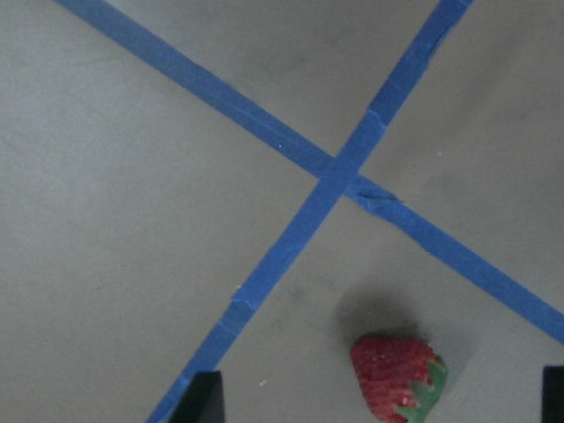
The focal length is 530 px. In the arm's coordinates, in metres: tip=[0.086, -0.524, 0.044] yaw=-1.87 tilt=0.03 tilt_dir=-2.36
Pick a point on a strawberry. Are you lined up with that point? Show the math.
Strawberry: pixel (399, 371)
Going straight down, the gripper lands at: (368, 323)
Gap right in the picture: about 0.009 m
Gap up in the picture: about -0.008 m
Picture right, in the arm's axes = (cos(yaw), sin(yaw)) = (cos(-1.87), sin(-1.87)) = (-0.295, -0.956)
Picture up, in the arm's axes = (-sin(yaw), cos(yaw)) = (0.956, -0.295)
Move = gap right * picture right + gap up * picture up = 0.009 * (-0.295, -0.956) + (-0.008) * (0.956, -0.295) = (-0.010, -0.006) m
Goal = tip + move = (0.086, -0.524) + (-0.010, -0.006) = (0.076, -0.530) m
Distance to move = sqrt((-0.010)^2 + (-0.006)^2) = 0.012 m
Lined up (within 0.02 m)? 0.012 < 0.02, so yes
